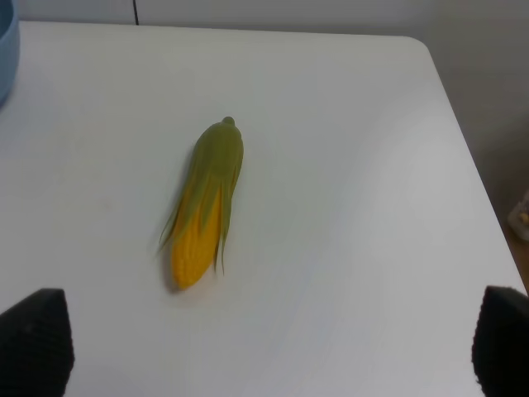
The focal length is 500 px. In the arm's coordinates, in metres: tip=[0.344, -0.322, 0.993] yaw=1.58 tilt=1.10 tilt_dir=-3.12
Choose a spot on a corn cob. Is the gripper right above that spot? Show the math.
Corn cob: pixel (207, 203)
Going straight down, the gripper lands: below the picture
Gap right in the picture ≈ -0.055 m
Gap up in the picture ≈ 0.224 m
Picture right, in the arm's axes = (cos(yaw), sin(yaw)) = (cos(1.58), sin(1.58)) = (-0.009, 1.000)
Picture up, in the arm's axes = (-sin(yaw), cos(yaw)) = (-1.000, -0.009)
Move = gap right · picture right + gap up · picture up = -0.055 · (-0.009, 1.000) + 0.224 · (-1.000, -0.009) = (-0.224, -0.057) m
Target = tip + move = (0.344, -0.322) + (-0.224, -0.057) = (0.120, -0.379) m
Distance to move = √((-0.224)² + (-0.057)²) = 0.231 m
Lined up (within 0.02 m)? 0.231 ≥ 0.02, so no
